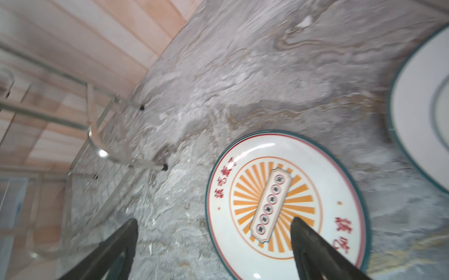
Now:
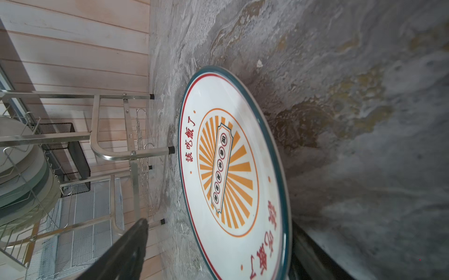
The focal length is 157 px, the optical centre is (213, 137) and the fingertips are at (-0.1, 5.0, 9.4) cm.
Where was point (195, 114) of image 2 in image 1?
[240, 157]
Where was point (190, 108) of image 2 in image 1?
[237, 151]
